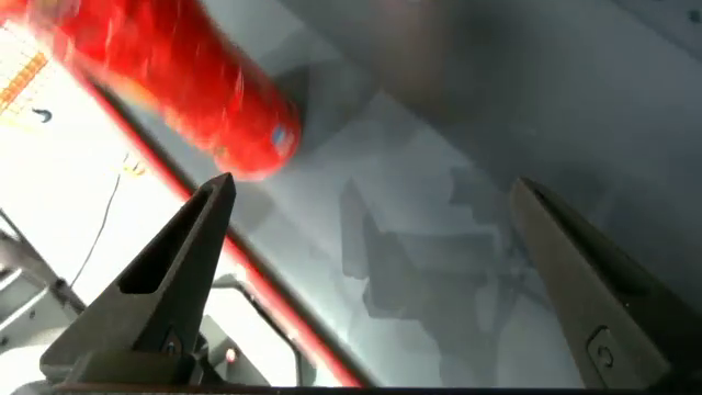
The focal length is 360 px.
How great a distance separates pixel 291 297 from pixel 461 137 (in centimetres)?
16.4

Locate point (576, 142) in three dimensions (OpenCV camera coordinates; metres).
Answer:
(0.160, -0.038, 0.250)

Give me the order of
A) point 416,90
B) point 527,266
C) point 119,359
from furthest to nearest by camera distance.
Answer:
1. point 416,90
2. point 527,266
3. point 119,359

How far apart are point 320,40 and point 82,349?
0.882ft

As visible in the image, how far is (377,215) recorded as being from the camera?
0.819 feet

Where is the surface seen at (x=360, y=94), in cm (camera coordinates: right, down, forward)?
(0.9, -7.7, 27.2)

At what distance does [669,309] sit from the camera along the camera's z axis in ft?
0.24

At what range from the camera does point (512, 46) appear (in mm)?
272

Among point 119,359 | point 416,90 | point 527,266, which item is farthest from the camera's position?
point 416,90

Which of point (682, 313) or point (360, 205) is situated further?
point (360, 205)

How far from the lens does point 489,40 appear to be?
275 millimetres

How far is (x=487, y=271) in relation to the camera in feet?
0.77

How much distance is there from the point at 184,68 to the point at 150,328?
105 millimetres

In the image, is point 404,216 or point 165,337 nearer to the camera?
point 165,337

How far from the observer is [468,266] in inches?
9.28

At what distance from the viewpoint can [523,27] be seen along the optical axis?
275mm

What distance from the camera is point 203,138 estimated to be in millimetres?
188

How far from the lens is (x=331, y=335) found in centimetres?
23.4

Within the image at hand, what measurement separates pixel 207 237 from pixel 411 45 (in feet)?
0.78

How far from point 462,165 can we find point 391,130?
57mm

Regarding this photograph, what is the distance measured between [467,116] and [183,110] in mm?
191

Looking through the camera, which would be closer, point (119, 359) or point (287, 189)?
point (119, 359)

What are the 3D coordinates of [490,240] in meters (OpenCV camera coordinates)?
(0.094, 0.029, 0.238)
